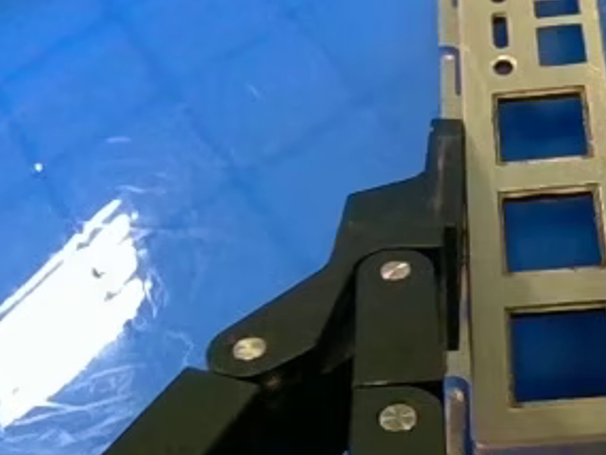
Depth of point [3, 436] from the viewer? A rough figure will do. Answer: Roughly 18 cm.
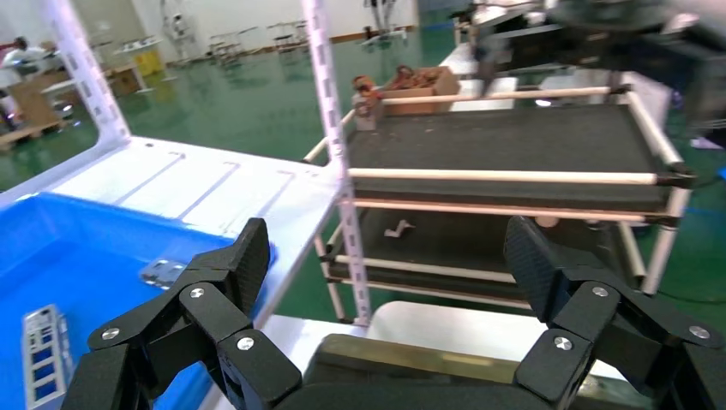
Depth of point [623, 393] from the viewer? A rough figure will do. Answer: Roughly 54 cm.
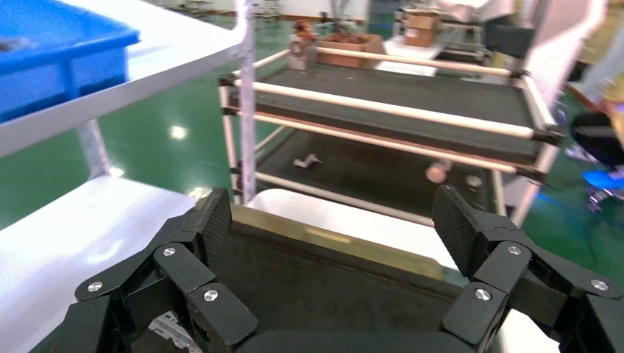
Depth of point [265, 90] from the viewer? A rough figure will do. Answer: Roughly 113 cm.
